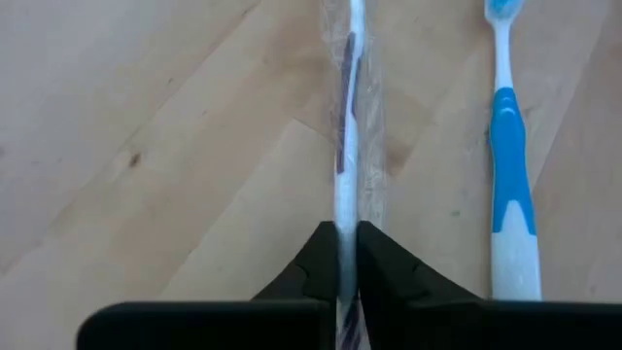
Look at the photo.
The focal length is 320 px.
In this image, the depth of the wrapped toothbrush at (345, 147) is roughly 10 centimetres.
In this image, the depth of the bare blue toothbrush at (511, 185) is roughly 10 centimetres.
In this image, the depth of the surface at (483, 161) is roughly 10 centimetres.
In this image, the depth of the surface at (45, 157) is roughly 10 centimetres.
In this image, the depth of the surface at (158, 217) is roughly 10 centimetres.
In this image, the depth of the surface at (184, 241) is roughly 9 centimetres.
